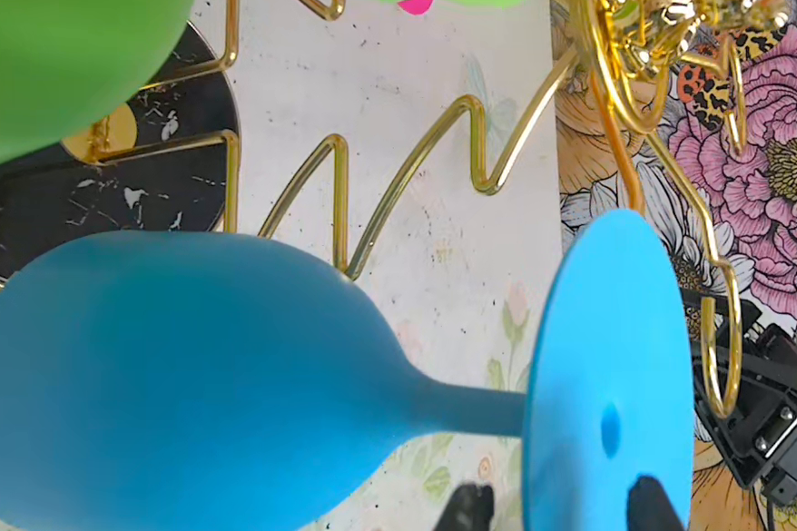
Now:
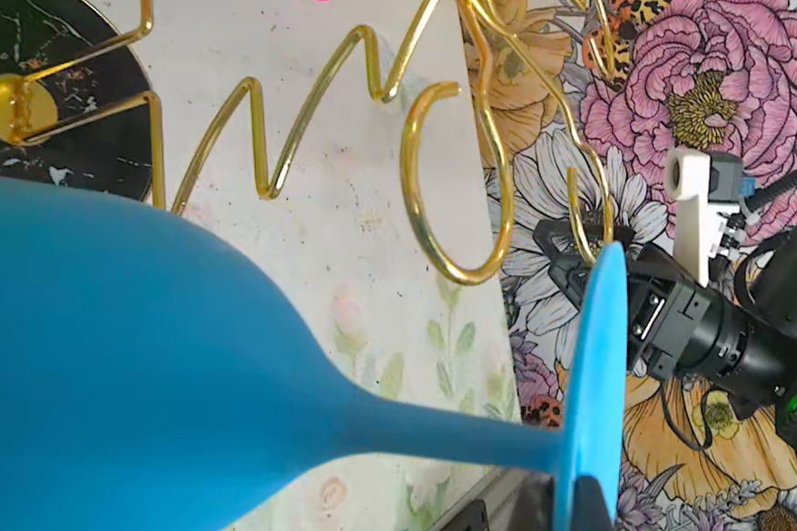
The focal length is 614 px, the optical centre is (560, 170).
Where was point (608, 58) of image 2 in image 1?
[705, 94]
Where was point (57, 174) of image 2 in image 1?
[132, 197]
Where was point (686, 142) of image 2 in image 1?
[783, 195]
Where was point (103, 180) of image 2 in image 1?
[180, 200]
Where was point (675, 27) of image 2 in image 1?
[784, 68]
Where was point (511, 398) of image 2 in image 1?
hidden
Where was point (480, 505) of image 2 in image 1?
out of view
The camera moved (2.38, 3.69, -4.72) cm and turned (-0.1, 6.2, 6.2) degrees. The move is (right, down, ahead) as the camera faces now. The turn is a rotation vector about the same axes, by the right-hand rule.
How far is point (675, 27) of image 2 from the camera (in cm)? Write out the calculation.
In image 1: (784, 68)
Lens distortion: small, but non-square pixels can throw off triangulation
Depth ~ 84.0 cm
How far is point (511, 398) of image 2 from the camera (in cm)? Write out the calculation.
In image 1: hidden, so can't triangulate
Depth ~ 79.8 cm
